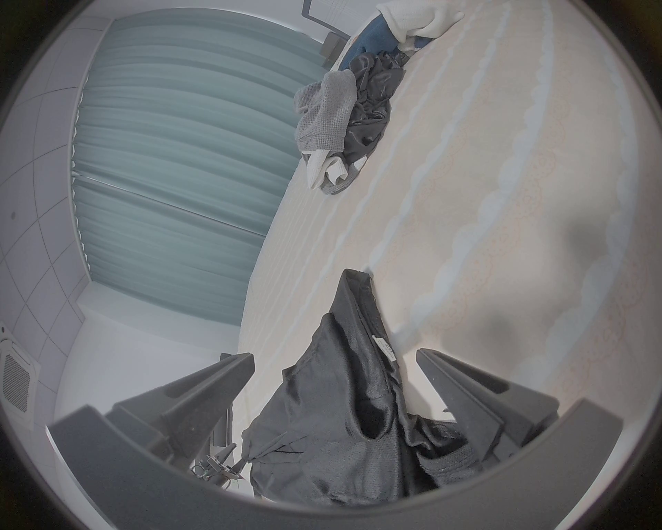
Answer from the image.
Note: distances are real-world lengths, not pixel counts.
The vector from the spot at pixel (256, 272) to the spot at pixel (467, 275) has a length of 122cm.
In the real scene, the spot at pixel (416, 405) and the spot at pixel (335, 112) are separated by 34cm, point to point.
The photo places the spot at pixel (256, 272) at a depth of 117cm.
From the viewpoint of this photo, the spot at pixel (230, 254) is 171cm away.
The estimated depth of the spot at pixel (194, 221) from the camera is 141cm.
